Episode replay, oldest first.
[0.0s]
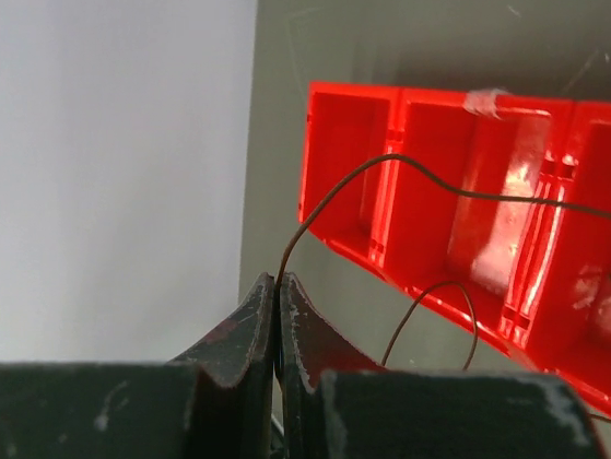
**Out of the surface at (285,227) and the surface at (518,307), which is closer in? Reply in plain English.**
Looking at the surface at (285,227) and the surface at (518,307), what sits nearer the lens is the surface at (518,307).

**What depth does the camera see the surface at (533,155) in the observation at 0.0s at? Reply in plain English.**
The surface at (533,155) in the observation at 0.0s is at a depth of 31.1 centimeters.

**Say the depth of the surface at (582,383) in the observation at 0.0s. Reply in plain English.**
The distance from the camera to the surface at (582,383) in the observation at 0.0s is 26.2 centimeters.

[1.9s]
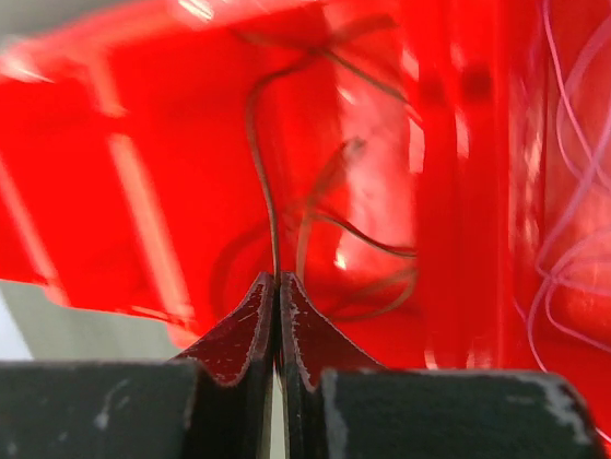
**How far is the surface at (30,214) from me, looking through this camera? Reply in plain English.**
The z-distance from the camera to the surface at (30,214) is 23.7 centimeters.

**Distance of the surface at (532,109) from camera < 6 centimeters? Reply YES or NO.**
NO

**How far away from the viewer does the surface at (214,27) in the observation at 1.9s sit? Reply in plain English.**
The z-distance from the camera to the surface at (214,27) in the observation at 1.9s is 11.6 centimeters.

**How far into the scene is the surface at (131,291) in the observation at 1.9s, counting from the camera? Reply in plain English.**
In camera coordinates, the surface at (131,291) in the observation at 1.9s has a depth of 29.4 centimeters.

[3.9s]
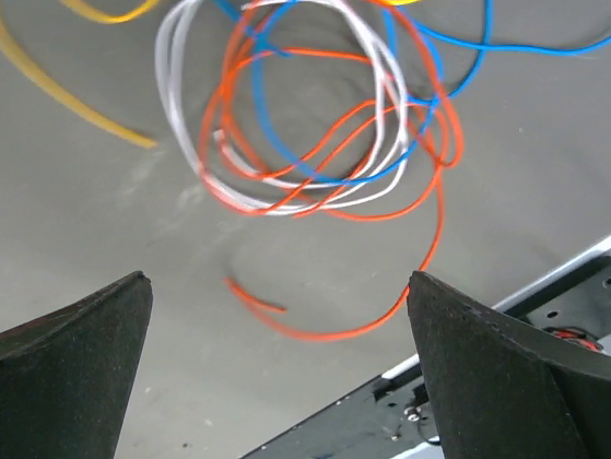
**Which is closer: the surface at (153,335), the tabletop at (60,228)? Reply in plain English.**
Weighing the surface at (153,335) against the tabletop at (60,228) for camera distance, the nearer is the tabletop at (60,228).

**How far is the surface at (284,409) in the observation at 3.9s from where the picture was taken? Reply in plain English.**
Relative to the camera, the surface at (284,409) in the observation at 3.9s sits at a depth of 36.2 centimeters.

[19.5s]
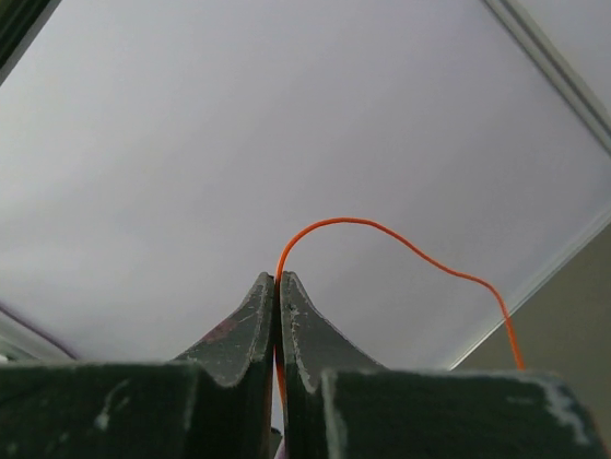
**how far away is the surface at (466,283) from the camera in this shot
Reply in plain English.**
The distance between the lens and the surface at (466,283) is 87.6 centimeters.

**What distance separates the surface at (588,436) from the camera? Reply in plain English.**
Relative to the camera, the surface at (588,436) sits at a depth of 3.2 centimeters.

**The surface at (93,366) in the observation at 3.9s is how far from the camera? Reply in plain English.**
From where the picture was taken, the surface at (93,366) in the observation at 3.9s is about 10.1 centimeters away.

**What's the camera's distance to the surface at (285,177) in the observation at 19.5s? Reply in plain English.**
The estimated depth of the surface at (285,177) in the observation at 19.5s from the camera is 75.3 centimeters.

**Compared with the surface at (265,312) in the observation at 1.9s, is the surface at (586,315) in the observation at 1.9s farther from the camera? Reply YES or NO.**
YES

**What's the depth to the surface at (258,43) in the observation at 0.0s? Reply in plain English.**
From the lens, the surface at (258,43) in the observation at 0.0s is about 63.4 centimeters away.

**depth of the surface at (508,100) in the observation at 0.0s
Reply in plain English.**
Along the camera's viewing axis, the surface at (508,100) in the observation at 0.0s is 24.3 centimeters out.

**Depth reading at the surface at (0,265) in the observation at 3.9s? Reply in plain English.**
The distance between the lens and the surface at (0,265) in the observation at 3.9s is 23.3 centimeters.

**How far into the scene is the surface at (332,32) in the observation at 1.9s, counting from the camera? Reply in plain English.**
The surface at (332,32) in the observation at 1.9s lies at roughly 17.0 centimeters from the camera.

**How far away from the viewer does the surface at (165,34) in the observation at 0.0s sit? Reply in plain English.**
The camera depth at the surface at (165,34) in the observation at 0.0s is 63.9 centimeters.

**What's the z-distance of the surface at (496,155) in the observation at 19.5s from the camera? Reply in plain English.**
The camera's distance to the surface at (496,155) in the observation at 19.5s comes out to 79.0 centimeters.

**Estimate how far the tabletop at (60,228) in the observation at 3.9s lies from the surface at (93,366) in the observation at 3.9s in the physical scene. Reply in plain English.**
Going straight from the surface at (93,366) in the observation at 3.9s to the tabletop at (60,228) in the observation at 3.9s covers 14.6 centimeters.

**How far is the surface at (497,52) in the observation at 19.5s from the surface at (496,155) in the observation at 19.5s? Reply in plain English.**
The surface at (497,52) in the observation at 19.5s and the surface at (496,155) in the observation at 19.5s sit about 17.8 centimeters from each other.

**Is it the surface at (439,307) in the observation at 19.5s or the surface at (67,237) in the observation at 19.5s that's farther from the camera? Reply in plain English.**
In terms of distance to the camera, between the surface at (439,307) in the observation at 19.5s and the surface at (67,237) in the observation at 19.5s the larger belongs to the surface at (439,307) in the observation at 19.5s.

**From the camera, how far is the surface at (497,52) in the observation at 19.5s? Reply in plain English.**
The distance between the lens and the surface at (497,52) in the observation at 19.5s is 72.7 centimeters.

